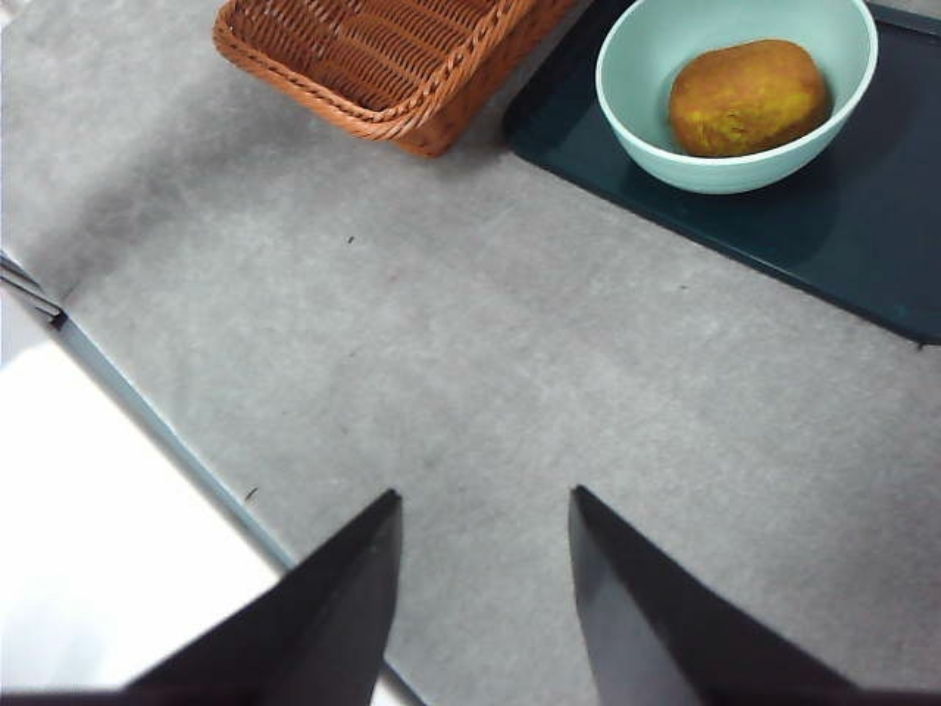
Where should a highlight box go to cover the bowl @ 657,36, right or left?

right

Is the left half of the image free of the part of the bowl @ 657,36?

yes

